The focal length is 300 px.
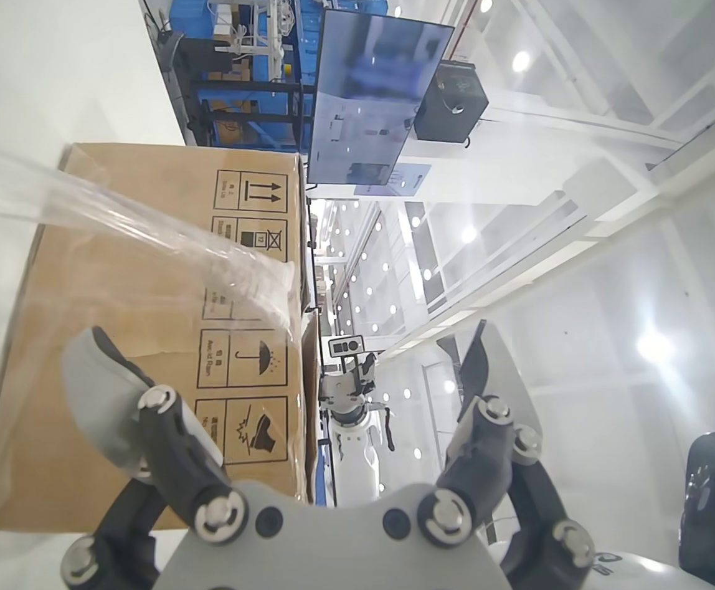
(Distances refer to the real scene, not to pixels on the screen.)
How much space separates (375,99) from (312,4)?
1.72 metres

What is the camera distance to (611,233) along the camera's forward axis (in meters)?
4.26

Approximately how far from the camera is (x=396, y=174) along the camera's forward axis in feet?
11.45

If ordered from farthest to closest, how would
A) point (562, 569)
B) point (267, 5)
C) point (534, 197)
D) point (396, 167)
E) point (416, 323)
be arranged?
point (416, 323), point (534, 197), point (396, 167), point (267, 5), point (562, 569)

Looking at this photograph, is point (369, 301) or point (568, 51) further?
point (369, 301)

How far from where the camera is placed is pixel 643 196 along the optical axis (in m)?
3.56

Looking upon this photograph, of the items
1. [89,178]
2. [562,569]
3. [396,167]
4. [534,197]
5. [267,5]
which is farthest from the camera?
[534,197]

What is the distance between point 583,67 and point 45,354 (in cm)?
517.5

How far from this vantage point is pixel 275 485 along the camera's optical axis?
0.14m

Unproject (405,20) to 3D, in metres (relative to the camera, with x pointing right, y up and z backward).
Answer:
(0.292, 1.640, -1.807)

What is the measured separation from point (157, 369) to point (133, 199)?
111mm

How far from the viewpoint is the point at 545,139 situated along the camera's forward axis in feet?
11.92

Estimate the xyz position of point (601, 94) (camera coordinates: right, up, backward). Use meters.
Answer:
(2.828, 2.325, -3.511)

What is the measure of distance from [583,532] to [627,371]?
208.11 inches

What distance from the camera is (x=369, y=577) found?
47 mm

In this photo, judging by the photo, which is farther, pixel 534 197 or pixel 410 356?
pixel 410 356

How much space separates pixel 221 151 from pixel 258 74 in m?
2.70

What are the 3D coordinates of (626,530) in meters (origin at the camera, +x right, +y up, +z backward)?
(3.466, -2.984, -3.510)

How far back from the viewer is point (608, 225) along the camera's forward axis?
4.09 meters

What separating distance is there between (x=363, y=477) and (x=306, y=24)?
3.68 meters

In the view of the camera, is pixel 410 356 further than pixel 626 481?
Yes

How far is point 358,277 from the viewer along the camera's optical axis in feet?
21.94

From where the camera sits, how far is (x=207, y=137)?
2.44 metres
